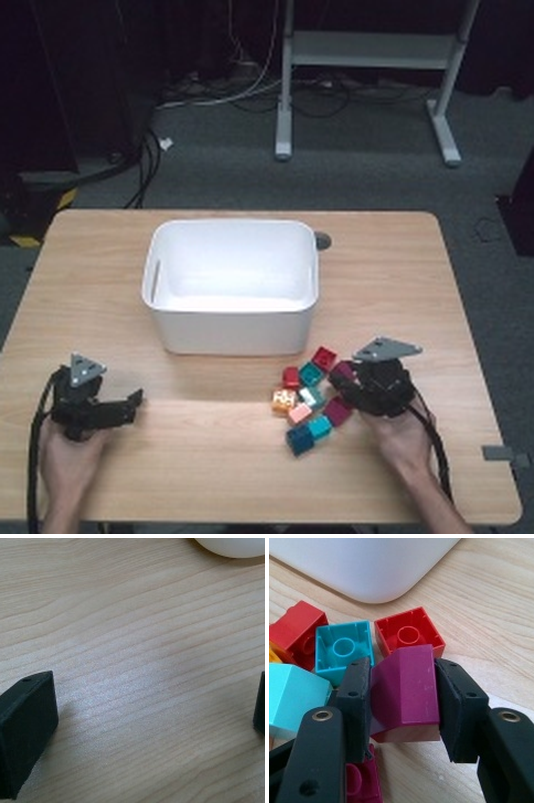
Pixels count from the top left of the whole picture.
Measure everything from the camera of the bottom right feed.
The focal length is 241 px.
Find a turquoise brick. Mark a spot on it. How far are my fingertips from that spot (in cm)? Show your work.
Where the fingertips would meet: at (401, 684), depth ≈ 11.2 cm
Turquoise brick: at (344, 649), depth ≈ 14.2 cm
Ahead = object depth - fingertip depth = 14.2 - 11.2 = 3.0 cm
Right of the fingertips ≈ -3.1 cm
Down from the fingertips ≈ -1.9 cm
Distance = √(ahead² + right² + down²) = √(3.0² + (-3.1)² + (-1.9)²) = 4.7 cm
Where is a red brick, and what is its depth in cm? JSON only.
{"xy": [409, 634], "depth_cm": 14.5}
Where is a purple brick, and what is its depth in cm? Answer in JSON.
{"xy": [406, 686], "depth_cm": 8.4}
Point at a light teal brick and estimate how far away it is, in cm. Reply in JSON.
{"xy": [287, 698], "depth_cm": 11.4}
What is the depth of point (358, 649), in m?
0.140
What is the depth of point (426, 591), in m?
0.185
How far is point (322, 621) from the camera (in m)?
0.142
